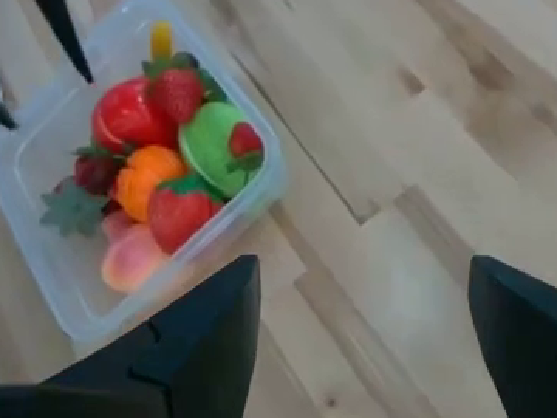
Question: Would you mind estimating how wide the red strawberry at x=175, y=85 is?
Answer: 1.2 inches

